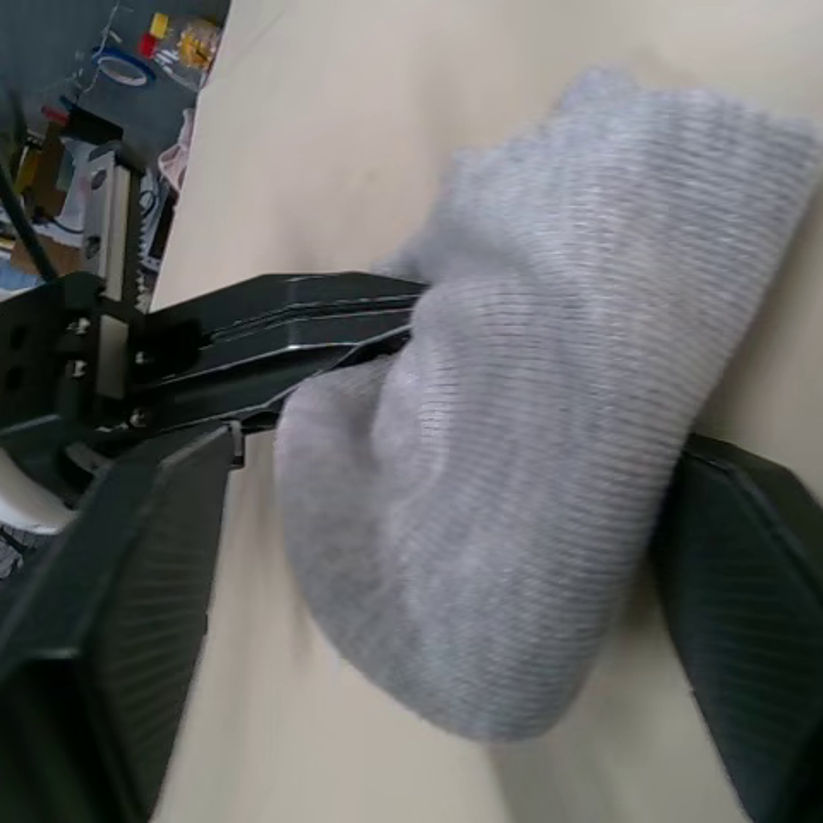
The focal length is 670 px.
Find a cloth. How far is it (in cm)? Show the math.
Position in the image: (472, 480)
Endpoints: (371, 680), (646, 91)
Apparent span = √((646 - 371)² + (680 - 91)²) = 650 px
Actual span ≈ 8.6 cm
Distance from the camera = focal length × actual span / apparent span = 670 × 8.6 / 650 = 8.9 cm
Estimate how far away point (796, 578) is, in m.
0.060
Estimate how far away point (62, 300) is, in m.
0.150
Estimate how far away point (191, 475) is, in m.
0.079
